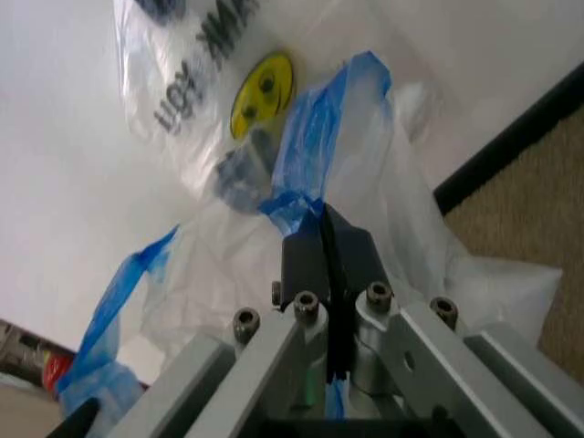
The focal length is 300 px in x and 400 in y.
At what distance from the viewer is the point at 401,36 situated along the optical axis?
1.266 ft

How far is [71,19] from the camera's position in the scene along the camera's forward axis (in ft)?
1.272

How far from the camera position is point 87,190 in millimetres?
525

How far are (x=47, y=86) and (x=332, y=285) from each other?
0.521m

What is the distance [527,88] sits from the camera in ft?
1.407

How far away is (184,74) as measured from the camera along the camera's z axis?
1.242 feet

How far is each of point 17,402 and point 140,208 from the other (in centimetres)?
173.4

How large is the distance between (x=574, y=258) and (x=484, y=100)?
19.6 centimetres

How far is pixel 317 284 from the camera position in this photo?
0.096 meters

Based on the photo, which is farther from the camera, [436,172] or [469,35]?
[436,172]

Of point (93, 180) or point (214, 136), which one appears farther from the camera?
point (93, 180)

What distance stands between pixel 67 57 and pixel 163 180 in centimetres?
18.0

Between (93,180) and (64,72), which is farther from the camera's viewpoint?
(93,180)

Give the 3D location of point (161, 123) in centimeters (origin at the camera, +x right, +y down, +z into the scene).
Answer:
(-17.7, -10.2, 41.1)

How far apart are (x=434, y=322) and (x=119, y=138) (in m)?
0.519

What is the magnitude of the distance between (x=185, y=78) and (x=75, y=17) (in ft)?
0.528

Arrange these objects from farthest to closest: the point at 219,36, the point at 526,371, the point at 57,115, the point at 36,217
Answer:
the point at 36,217 → the point at 57,115 → the point at 219,36 → the point at 526,371

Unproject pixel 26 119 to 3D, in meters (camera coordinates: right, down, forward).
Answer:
(-0.409, -0.120, 0.459)

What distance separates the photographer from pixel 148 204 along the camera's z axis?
0.540 meters

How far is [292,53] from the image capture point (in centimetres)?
37.1

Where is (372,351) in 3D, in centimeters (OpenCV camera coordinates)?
(2.5, 2.9, 8.7)

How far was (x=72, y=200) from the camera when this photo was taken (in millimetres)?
537

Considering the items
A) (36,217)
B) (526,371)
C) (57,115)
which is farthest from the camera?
(36,217)
